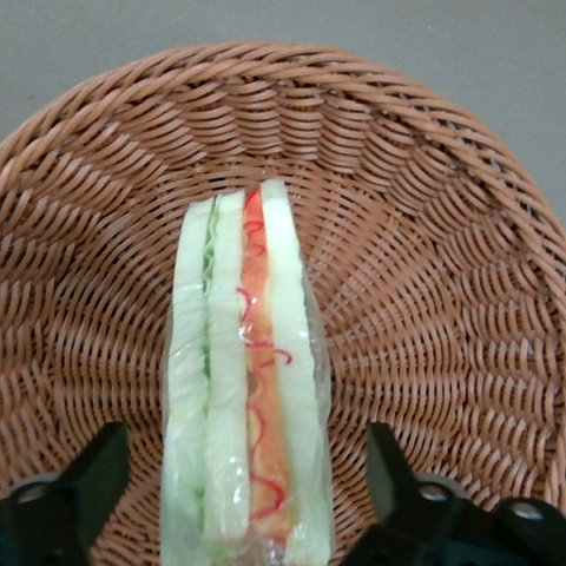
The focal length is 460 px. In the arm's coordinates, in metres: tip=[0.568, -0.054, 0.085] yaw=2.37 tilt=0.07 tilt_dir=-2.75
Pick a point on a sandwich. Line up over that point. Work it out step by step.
Sandwich: pixel (247, 389)
Going straight down, the gripper lands at: (251, 435)
Error right in the image ≈ 0.000 m
Error up in the image ≈ 0.024 m
Image right, in the arm's axes = (cos(yaw), sin(yaw)) = (cos(2.37), sin(2.37)) = (-0.717, 0.697)
Image up, in the arm's axes = (-sin(yaw), cos(yaw)) = (-0.697, -0.717)
Move = error right · image right + error up · image up = 0.000 · (-0.717, 0.697) + 0.024 · (-0.697, -0.717) = (-0.017, -0.017) m
Target = tip + move = (0.568, -0.054) + (-0.017, -0.017) = (0.551, -0.071) m
Length of the move = √((-0.017)² + (-0.017)²) = 0.024 m
Lined up before the move (within 0.02 m)? 0.024 ≥ 0.02, so no
